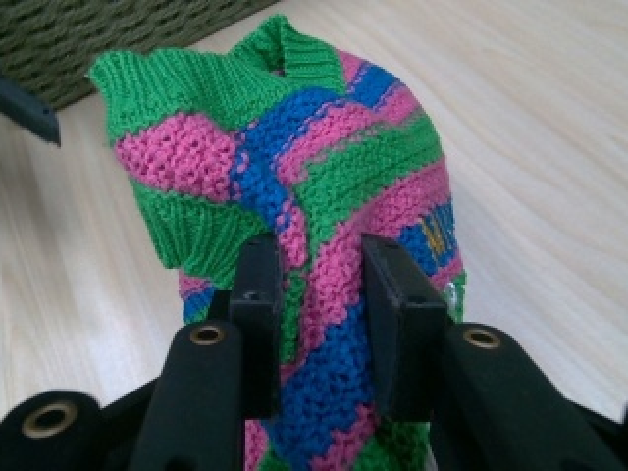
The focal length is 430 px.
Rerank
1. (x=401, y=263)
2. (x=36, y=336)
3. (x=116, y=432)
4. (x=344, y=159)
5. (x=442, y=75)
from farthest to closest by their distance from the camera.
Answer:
(x=442, y=75) > (x=36, y=336) > (x=344, y=159) > (x=401, y=263) > (x=116, y=432)

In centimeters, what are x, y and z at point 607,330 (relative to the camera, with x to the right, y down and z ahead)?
(13.6, 4.5, 21.1)

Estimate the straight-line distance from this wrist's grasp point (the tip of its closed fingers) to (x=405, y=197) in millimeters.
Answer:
33

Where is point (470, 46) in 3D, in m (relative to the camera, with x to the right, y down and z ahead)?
(0.107, -0.131, 0.303)

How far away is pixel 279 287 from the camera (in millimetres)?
80

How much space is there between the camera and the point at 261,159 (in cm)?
9.8

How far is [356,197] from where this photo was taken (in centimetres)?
10.3

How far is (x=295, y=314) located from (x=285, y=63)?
0.113 meters

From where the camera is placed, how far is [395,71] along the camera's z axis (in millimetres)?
299

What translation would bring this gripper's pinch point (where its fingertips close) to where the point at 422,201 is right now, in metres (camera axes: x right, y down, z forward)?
(0.032, -0.016, 0.014)

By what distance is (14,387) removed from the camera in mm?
221

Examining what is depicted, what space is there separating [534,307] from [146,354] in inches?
7.89

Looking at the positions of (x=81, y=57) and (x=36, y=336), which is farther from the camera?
(x=81, y=57)

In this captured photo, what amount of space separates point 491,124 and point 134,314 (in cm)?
24.1

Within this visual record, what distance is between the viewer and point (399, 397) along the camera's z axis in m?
0.076

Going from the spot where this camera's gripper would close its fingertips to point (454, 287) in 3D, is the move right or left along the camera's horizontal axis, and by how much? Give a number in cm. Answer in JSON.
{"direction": "right", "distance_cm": 4.2}

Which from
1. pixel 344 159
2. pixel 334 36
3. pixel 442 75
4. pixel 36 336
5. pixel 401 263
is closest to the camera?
pixel 401 263

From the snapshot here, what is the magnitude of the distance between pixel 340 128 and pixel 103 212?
0.217 metres

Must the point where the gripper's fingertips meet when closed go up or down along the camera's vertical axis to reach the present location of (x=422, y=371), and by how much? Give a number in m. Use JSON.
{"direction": "down", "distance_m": 0.017}

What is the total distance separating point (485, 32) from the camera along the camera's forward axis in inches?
12.09

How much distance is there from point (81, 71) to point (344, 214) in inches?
11.80

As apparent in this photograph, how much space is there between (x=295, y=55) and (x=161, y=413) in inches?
5.66

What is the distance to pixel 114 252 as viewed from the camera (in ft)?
0.838

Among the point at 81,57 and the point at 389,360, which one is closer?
the point at 389,360

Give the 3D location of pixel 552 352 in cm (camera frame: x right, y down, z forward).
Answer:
(11.0, 5.4, 20.8)

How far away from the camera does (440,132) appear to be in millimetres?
271
